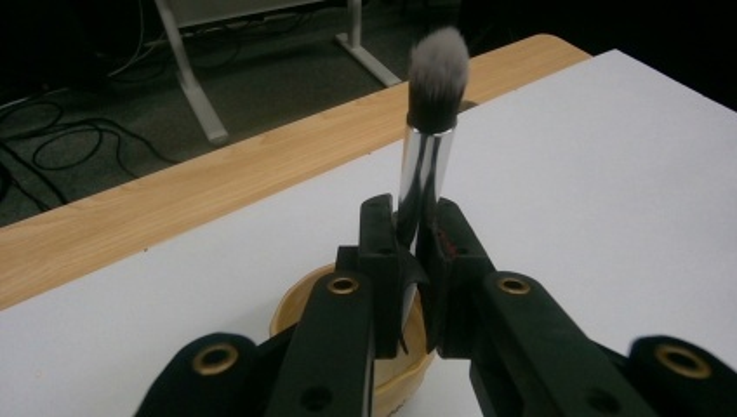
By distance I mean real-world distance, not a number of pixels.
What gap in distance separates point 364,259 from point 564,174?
1.084 ft

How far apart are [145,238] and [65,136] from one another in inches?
55.05

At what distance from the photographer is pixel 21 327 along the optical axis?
0.785ft

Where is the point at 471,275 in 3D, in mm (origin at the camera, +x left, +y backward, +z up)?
(-22, -80, -14)

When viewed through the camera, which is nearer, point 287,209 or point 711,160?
point 287,209

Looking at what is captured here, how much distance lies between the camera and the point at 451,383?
0.757ft

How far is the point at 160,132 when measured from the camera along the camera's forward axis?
1379 mm

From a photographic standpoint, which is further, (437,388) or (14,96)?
(14,96)

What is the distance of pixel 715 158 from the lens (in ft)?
1.229

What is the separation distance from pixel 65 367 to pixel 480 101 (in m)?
0.447

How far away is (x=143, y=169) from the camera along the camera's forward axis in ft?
4.148

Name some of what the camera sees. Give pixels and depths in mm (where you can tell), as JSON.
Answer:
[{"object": "makeup brush", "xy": [430, 112], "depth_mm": 72}, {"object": "tan cup", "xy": [299, 304]}]

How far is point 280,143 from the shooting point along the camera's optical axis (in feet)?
1.268

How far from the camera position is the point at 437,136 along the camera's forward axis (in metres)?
0.075

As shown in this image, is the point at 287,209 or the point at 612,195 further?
the point at 612,195

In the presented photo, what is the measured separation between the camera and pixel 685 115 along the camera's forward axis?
1.367 feet

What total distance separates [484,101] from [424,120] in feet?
1.352

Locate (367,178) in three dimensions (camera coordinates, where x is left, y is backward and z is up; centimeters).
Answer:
(0.1, -33.4, 2.7)
